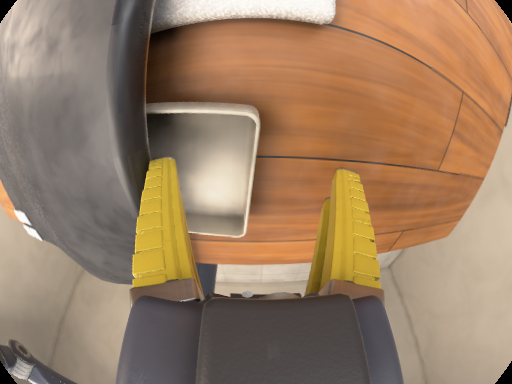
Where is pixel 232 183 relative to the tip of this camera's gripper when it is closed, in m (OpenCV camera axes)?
(-0.024, -0.002, 0.044)

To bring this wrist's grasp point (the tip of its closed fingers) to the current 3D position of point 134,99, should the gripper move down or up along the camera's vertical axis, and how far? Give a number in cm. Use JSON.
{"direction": "up", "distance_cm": 4.9}

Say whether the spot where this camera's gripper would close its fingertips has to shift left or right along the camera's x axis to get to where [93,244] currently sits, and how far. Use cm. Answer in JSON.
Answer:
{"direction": "left", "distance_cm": 22.0}

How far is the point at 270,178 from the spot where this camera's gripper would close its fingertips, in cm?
4.8

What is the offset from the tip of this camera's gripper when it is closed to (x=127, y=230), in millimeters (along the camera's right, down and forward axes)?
(-123, 44, -2)

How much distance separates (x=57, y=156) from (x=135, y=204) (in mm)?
90

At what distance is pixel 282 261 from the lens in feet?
0.949

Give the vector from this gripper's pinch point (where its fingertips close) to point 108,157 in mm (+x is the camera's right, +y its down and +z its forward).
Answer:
(-97, -16, -53)

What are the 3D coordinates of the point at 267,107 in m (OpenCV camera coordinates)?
(0.010, -0.072, 0.147)

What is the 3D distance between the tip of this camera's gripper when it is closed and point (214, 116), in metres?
0.068

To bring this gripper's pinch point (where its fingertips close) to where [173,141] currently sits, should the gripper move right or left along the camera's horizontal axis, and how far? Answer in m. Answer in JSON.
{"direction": "left", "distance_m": 0.078}

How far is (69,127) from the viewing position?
0.078 m

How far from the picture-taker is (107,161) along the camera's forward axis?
0.095 meters

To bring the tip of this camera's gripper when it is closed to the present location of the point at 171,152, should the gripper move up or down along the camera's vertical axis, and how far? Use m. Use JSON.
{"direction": "up", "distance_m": 0.032}

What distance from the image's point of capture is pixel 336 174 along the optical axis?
0.129m

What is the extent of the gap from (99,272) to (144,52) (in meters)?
0.338

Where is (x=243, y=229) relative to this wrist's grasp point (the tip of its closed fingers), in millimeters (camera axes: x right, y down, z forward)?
(-13, 47, 47)

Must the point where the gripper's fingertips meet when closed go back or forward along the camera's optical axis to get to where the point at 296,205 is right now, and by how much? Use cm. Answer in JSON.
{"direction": "forward", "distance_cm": 6.8}

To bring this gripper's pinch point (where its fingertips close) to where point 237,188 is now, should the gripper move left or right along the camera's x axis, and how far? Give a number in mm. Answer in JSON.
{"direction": "left", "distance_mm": 19}

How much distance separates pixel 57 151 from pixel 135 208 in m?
0.091
